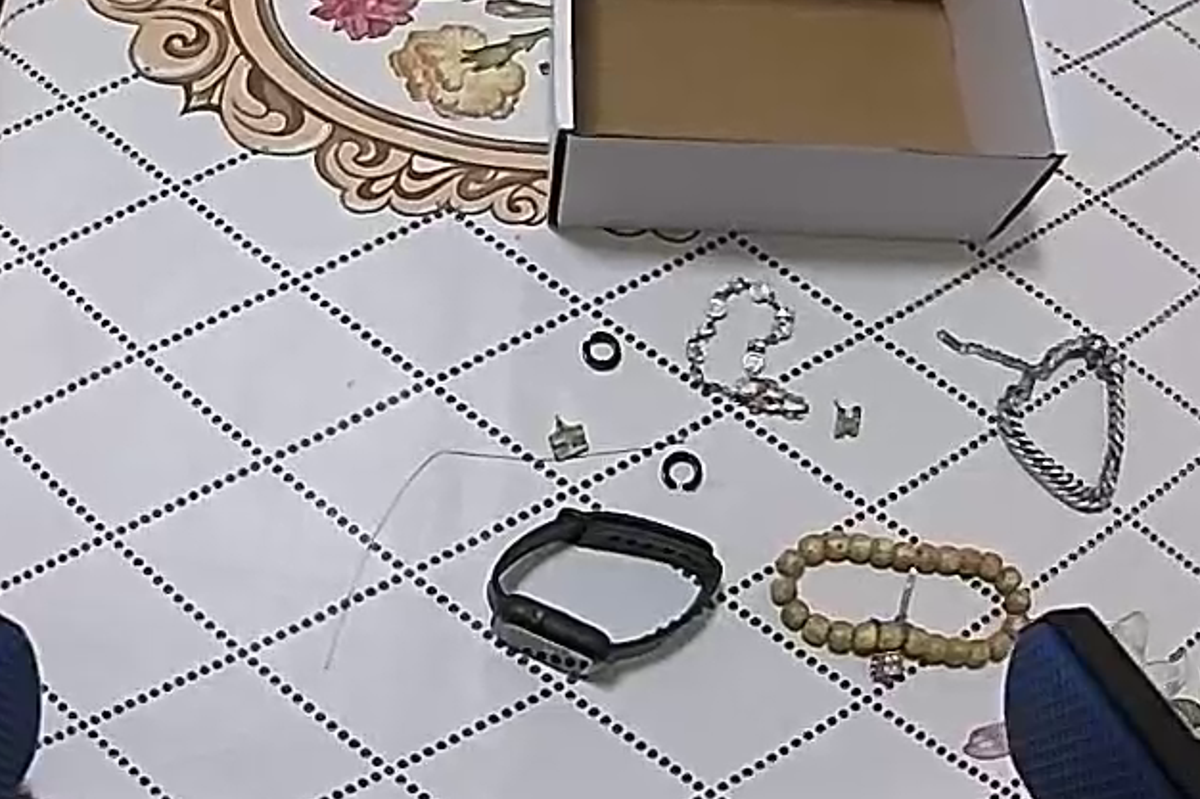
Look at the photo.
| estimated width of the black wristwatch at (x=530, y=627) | 0.072 metres. |
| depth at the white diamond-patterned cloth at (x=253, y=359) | 0.415 metres. |
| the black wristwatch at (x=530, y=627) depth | 0.377 metres. |
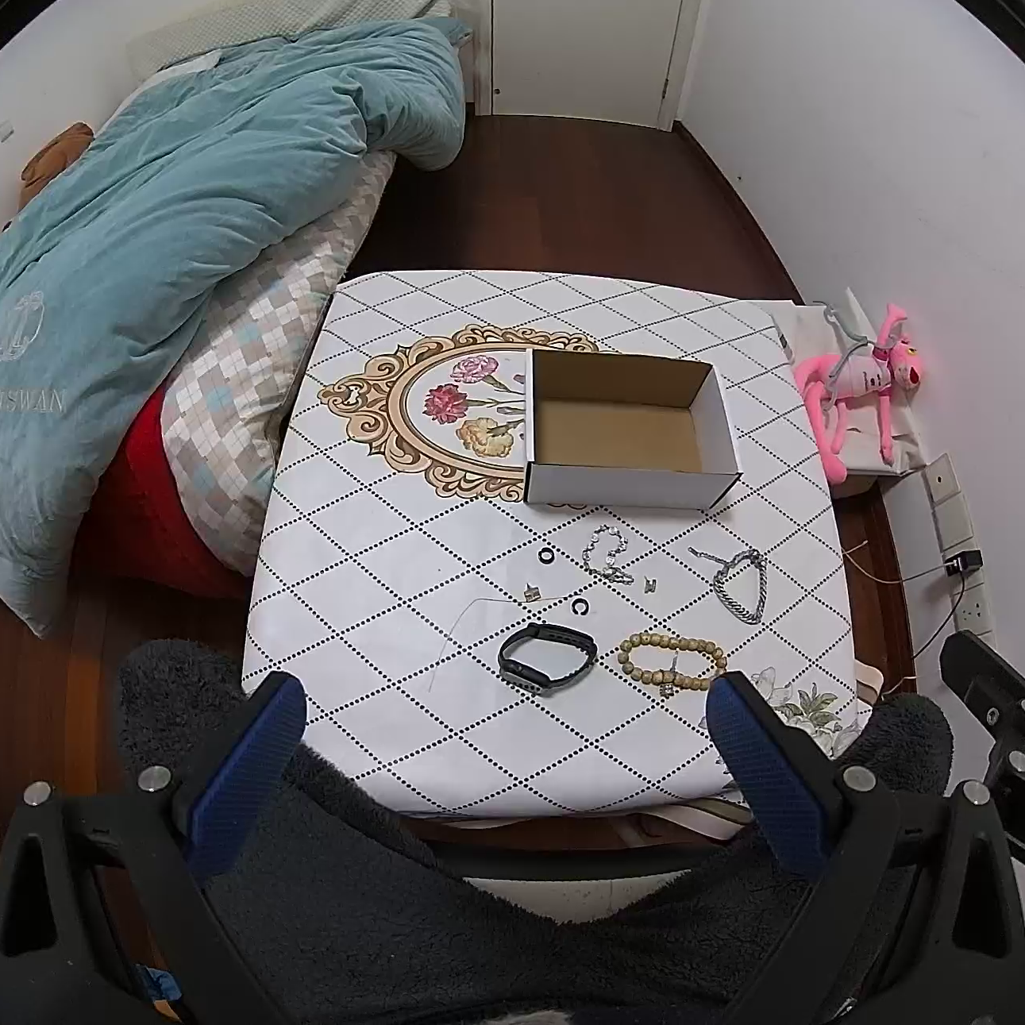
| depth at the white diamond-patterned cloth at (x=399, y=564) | 0.405 metres. |
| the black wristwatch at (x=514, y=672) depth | 0.366 metres. |
